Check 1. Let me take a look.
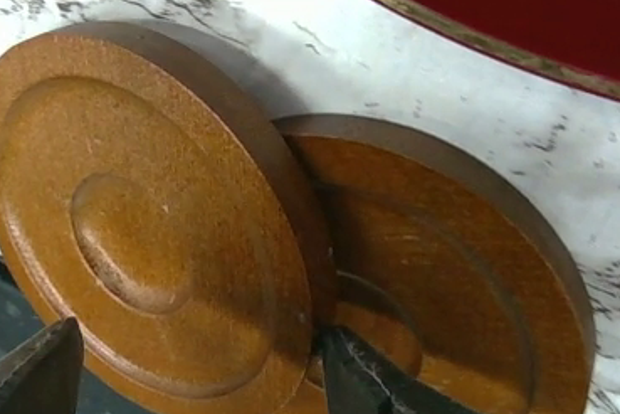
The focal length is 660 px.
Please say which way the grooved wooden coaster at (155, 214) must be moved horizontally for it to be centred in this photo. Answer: Right.
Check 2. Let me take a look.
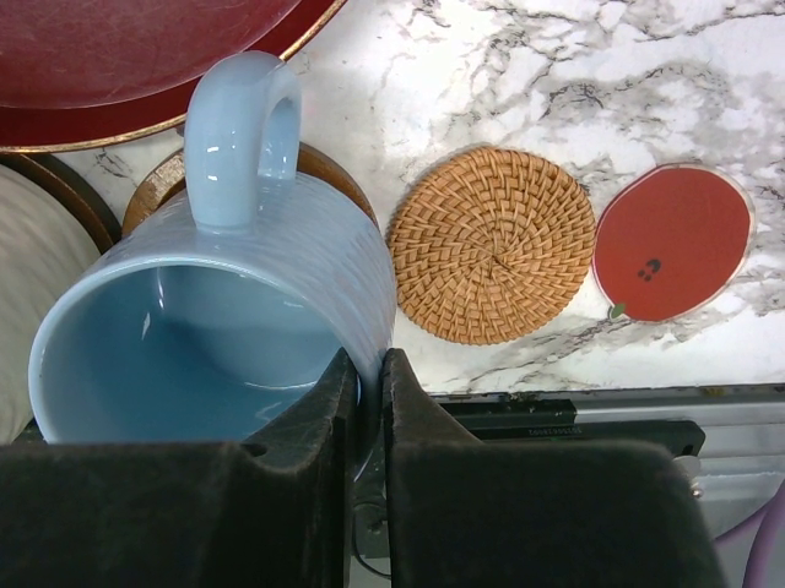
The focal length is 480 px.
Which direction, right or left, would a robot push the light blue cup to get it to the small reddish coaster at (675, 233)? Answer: Right.
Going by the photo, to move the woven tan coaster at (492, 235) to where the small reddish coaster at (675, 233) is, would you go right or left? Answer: Right.
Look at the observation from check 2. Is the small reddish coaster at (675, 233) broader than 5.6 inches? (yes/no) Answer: No.
